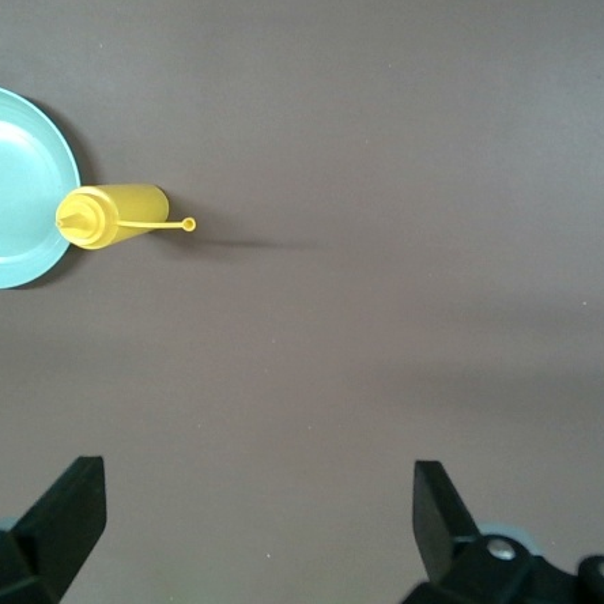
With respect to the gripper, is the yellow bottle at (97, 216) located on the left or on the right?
left
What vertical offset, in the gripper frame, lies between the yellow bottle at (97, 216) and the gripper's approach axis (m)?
up: 0.080 meters
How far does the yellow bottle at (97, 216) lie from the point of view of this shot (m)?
0.388 meters
